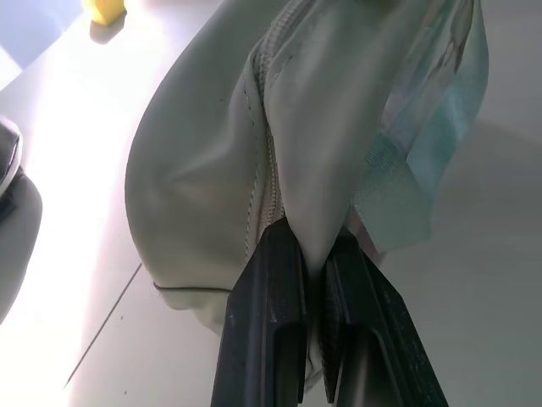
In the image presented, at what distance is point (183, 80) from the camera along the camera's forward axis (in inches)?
4.53

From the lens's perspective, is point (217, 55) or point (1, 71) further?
point (1, 71)

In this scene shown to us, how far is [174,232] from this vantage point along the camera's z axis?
0.114m

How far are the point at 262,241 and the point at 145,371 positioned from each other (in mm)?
184

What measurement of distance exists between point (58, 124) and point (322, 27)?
40.8 cm

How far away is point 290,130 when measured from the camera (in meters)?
0.081

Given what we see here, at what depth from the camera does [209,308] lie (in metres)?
0.142

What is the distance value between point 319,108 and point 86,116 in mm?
391

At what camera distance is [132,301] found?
242 millimetres

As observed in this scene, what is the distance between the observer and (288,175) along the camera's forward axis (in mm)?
79

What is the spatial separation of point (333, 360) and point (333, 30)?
8.0 centimetres

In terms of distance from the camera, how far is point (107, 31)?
498 millimetres

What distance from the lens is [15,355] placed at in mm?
237

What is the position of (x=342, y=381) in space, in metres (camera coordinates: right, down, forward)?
(0.014, 0.035, 0.065)

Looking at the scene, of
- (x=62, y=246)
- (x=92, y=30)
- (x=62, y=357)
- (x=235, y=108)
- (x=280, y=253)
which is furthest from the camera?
(x=92, y=30)

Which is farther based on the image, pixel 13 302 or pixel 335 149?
pixel 13 302

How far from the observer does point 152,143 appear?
0.360 ft

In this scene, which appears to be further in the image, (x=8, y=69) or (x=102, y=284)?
(x=8, y=69)

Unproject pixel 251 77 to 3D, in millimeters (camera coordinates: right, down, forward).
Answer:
(-6, -37, 96)

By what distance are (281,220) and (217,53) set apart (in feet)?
0.226

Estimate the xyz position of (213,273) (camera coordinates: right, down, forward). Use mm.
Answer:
(-21, 25, 122)

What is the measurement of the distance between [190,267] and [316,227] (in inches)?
2.54

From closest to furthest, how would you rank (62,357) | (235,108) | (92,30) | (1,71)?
(235,108) → (62,357) → (92,30) → (1,71)
